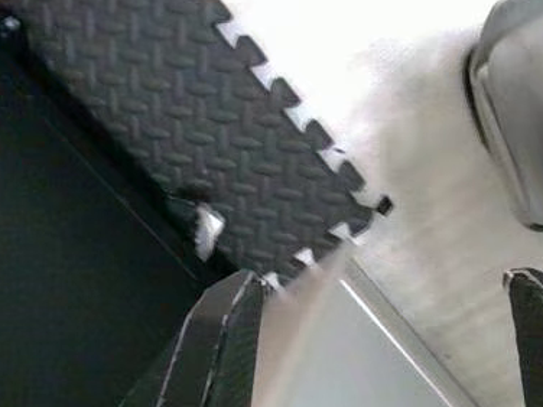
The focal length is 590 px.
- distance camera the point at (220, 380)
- 3.1 inches.
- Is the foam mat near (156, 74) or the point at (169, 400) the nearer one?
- The point at (169, 400).
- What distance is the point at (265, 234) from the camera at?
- 24.1 inches.
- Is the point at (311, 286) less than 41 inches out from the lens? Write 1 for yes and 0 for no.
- 1
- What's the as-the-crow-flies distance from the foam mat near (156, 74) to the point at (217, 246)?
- 7.0 inches.
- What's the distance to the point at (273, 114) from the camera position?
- 22.7 inches.
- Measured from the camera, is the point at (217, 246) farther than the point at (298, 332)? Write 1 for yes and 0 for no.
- 1
